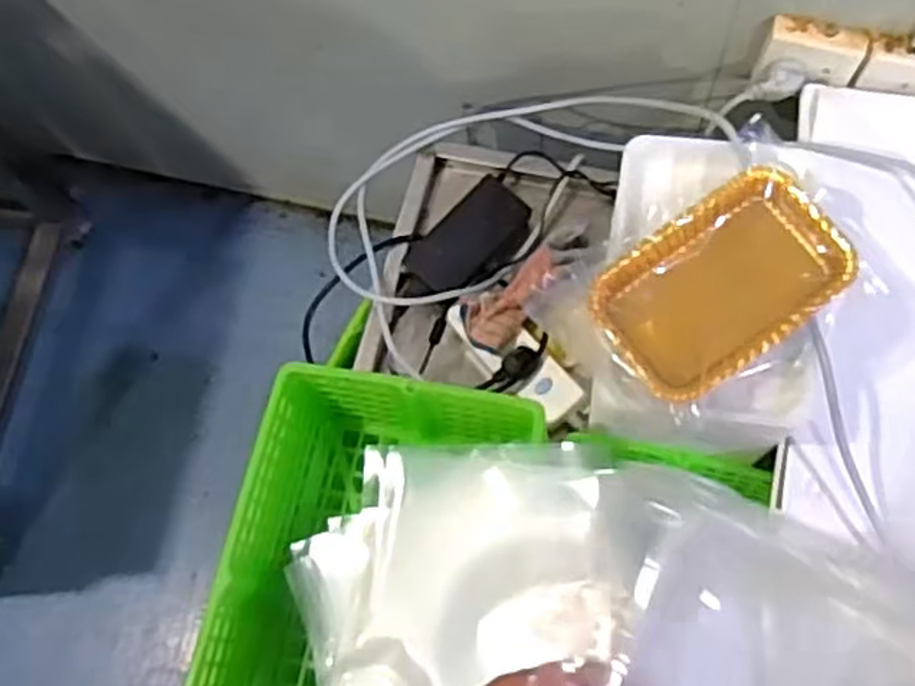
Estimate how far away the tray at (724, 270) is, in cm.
70.0
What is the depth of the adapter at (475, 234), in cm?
93.3
